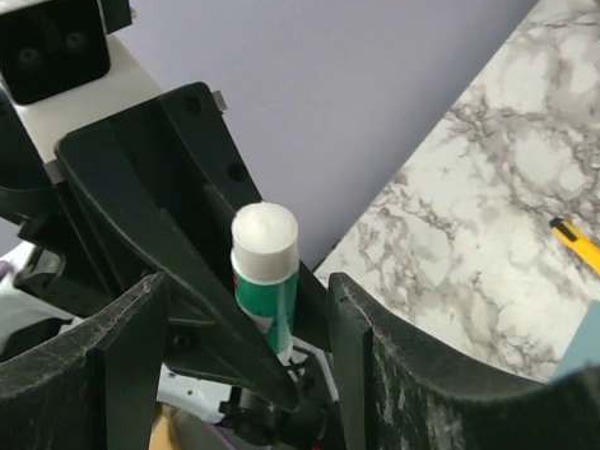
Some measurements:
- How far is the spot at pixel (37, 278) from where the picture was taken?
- about 31.4 cm
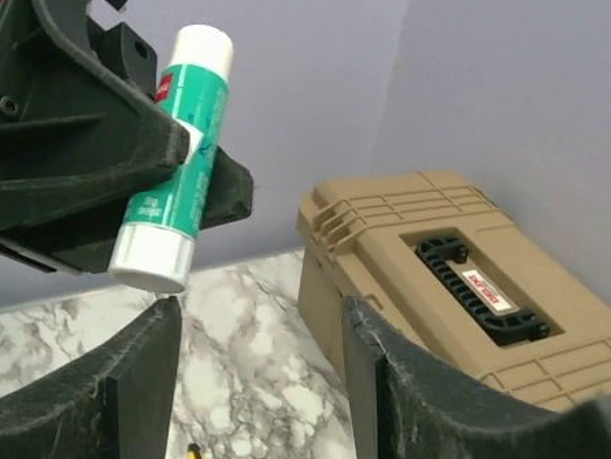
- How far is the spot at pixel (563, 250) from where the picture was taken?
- about 64.4 cm
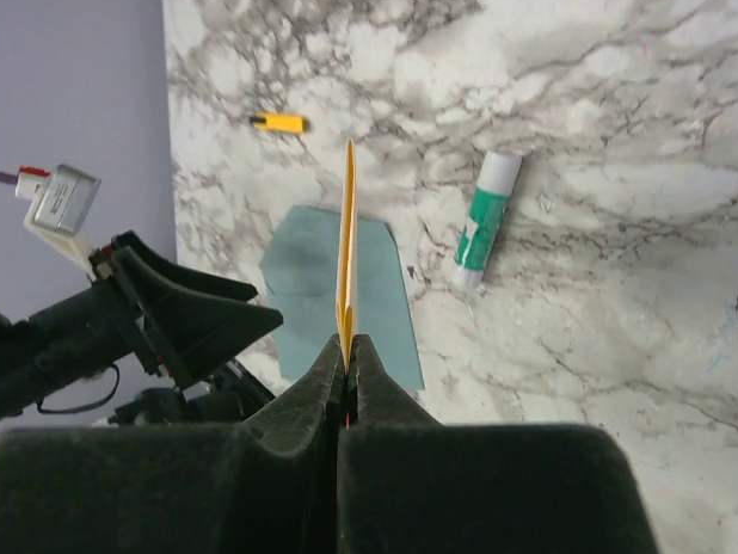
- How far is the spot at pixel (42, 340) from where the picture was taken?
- about 31.3 cm
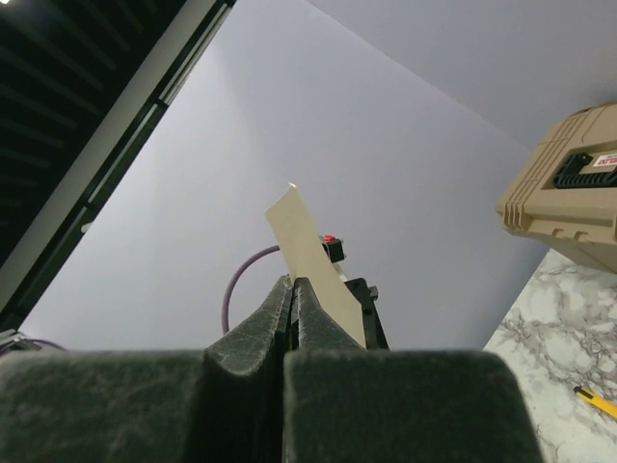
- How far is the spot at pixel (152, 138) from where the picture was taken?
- about 88.5 cm
